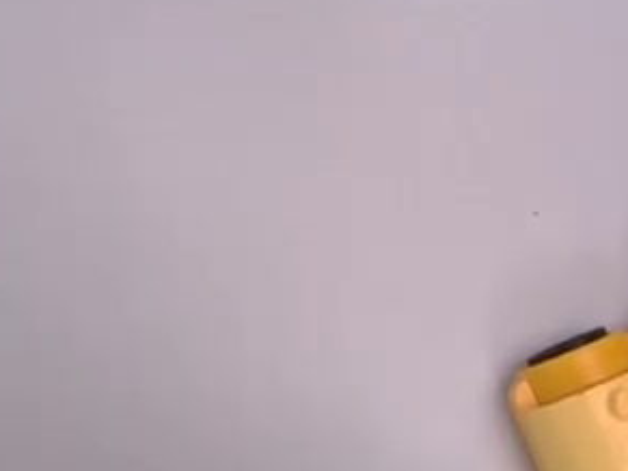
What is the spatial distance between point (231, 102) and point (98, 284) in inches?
3.02

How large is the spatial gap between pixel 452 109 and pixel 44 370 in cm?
16.2

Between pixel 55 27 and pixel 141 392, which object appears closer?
pixel 141 392

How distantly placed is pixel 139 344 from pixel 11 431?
0.048 m

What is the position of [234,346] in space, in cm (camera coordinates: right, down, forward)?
(-2.6, 3.6, 27.4)

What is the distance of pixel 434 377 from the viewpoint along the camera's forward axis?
0.273m

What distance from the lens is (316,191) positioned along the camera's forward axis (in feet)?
0.942

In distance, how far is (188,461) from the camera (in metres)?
0.265

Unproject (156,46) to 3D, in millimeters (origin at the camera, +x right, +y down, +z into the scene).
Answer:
(-55, -66, 299)

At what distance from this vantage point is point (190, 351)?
0.274 m

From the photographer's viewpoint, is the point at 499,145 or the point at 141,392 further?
the point at 499,145

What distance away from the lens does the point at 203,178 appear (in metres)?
0.288

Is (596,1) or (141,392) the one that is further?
(596,1)

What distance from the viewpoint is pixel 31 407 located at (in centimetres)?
26.9

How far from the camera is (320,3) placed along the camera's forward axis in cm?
30.4

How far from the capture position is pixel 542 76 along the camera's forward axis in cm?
29.8

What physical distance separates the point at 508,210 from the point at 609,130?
1.88 inches

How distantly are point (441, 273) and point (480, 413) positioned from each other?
0.156ft

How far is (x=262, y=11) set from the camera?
30.3cm

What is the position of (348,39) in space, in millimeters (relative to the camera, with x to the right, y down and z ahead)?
(12, -69, 301)

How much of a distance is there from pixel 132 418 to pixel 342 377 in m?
0.068
